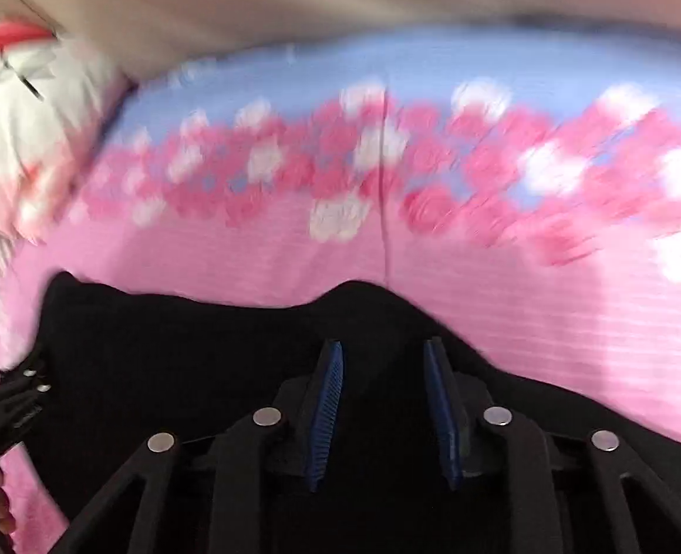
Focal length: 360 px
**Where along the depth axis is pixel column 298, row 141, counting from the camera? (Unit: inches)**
10.1 inches

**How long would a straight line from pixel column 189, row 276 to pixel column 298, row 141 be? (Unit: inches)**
5.0 inches

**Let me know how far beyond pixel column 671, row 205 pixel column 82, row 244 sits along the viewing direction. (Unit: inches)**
8.2 inches

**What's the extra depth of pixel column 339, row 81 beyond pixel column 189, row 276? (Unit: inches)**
1.8 inches

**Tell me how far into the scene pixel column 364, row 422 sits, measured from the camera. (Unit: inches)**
5.2 inches

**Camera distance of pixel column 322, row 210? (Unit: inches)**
8.4 inches

